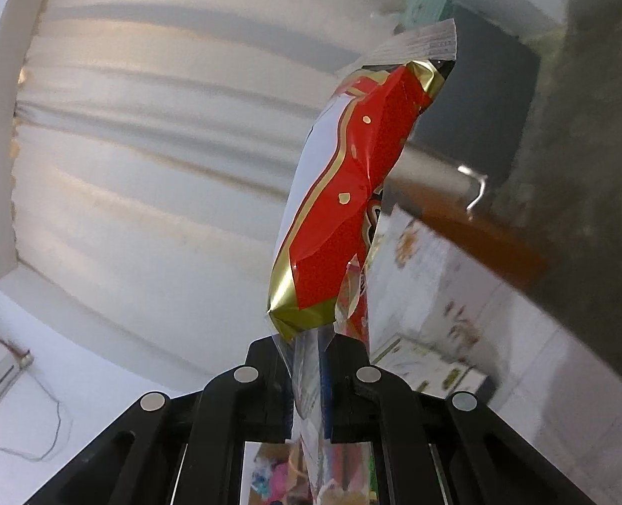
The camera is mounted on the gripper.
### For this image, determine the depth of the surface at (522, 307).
approximately 0.211 meters

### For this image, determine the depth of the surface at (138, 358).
approximately 1.362 meters

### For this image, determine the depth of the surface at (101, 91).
approximately 0.982 meters

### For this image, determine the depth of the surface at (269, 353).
approximately 0.096 meters

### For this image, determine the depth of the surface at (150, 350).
approximately 1.404 meters

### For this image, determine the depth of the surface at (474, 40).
approximately 0.710 meters

